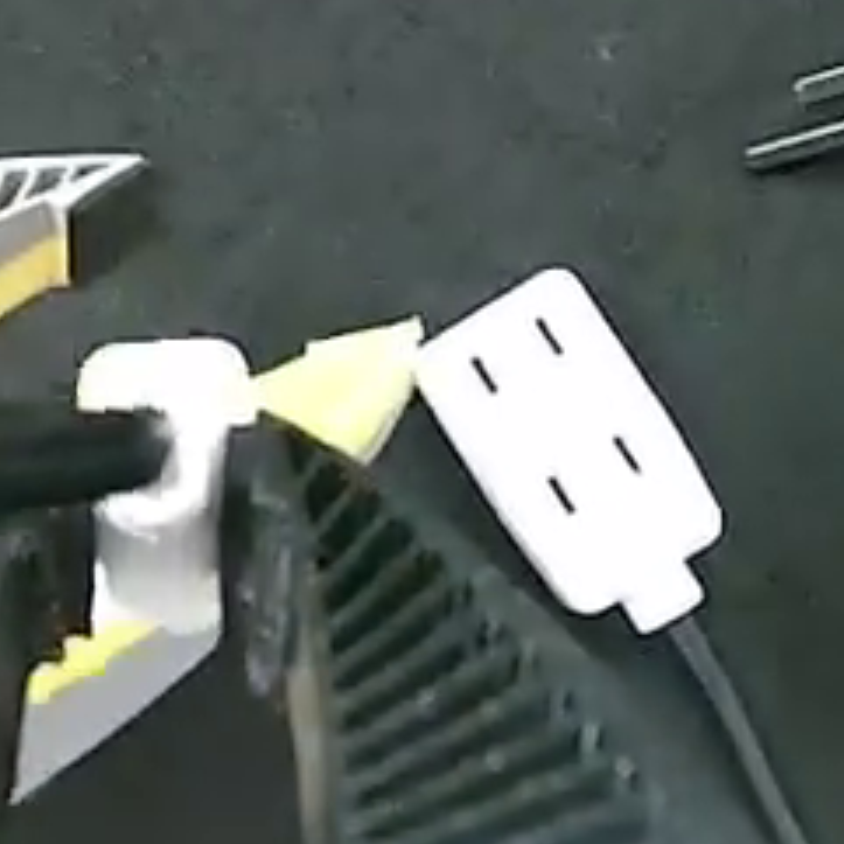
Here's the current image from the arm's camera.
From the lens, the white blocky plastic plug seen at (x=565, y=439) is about 24.3 cm away.
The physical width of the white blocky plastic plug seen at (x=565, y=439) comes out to 2.9 cm.
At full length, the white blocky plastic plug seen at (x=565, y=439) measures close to 5.5 cm.
